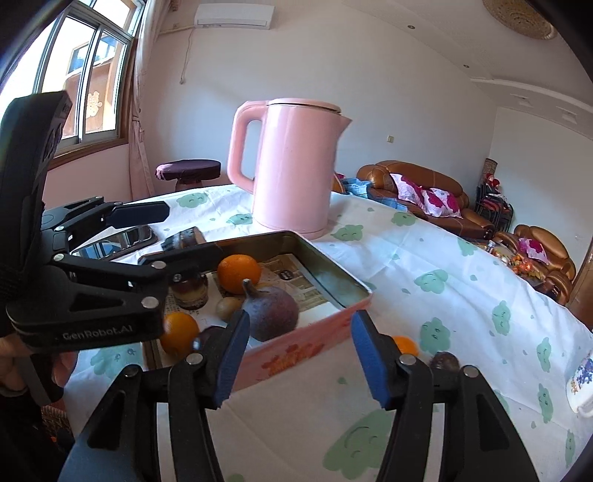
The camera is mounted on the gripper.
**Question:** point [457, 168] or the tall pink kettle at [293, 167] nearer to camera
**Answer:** The tall pink kettle at [293, 167]

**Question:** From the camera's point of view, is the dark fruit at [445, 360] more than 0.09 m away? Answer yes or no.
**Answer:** Yes

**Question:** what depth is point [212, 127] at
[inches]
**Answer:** 76.3 in

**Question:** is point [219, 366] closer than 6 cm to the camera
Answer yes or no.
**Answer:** No

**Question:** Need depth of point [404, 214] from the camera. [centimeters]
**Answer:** 40.3 cm

